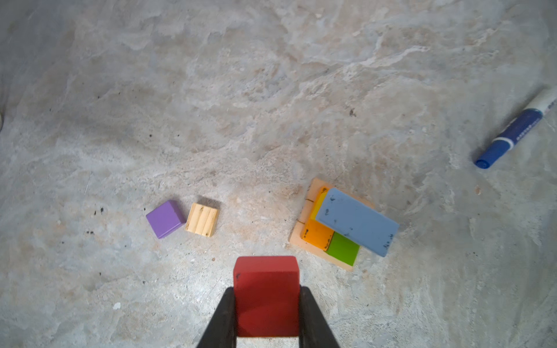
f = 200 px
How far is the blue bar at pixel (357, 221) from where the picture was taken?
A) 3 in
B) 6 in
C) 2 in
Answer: B)
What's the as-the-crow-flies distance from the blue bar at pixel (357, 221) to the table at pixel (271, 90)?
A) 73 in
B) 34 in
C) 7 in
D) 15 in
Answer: C)
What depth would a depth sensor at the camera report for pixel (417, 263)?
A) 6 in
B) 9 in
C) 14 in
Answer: B)
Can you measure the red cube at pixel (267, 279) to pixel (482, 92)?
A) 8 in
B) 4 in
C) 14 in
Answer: C)
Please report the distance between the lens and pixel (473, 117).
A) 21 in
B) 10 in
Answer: B)
